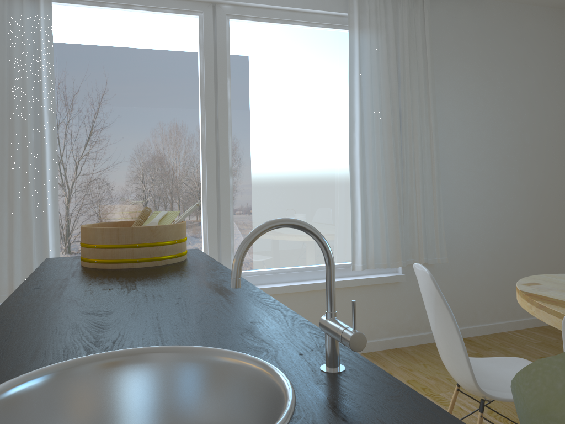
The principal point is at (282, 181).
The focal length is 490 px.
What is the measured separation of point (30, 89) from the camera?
2792 millimetres

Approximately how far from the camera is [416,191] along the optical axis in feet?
11.9

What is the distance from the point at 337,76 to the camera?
11.9 ft

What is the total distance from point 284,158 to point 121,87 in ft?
3.90

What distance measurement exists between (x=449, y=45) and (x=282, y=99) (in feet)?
4.77

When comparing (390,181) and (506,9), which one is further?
(506,9)

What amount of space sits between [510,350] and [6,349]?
355 cm

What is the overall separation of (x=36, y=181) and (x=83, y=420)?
94.7 inches

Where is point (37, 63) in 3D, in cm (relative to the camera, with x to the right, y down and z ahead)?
(-142, -68, 283)

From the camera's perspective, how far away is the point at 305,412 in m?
0.56

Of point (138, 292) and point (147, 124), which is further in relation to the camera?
point (147, 124)

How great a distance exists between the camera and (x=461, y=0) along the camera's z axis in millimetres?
3891

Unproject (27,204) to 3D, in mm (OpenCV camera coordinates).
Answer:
(-1431, 131, 2745)

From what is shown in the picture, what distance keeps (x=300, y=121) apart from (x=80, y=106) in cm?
147

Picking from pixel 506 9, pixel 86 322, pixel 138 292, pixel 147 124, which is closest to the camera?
pixel 86 322

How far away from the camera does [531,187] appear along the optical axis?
4.09 meters

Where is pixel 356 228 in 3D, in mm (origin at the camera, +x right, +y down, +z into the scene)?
(525, 335, 3478)

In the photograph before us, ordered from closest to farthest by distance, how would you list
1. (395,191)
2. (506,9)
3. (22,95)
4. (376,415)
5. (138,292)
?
(376,415), (138,292), (22,95), (395,191), (506,9)

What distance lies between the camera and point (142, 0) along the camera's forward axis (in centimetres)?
313

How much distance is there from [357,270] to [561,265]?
2.01 meters

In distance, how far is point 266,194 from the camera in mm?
3417

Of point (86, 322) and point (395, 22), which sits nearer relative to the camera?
point (86, 322)

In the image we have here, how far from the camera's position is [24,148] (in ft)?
9.04
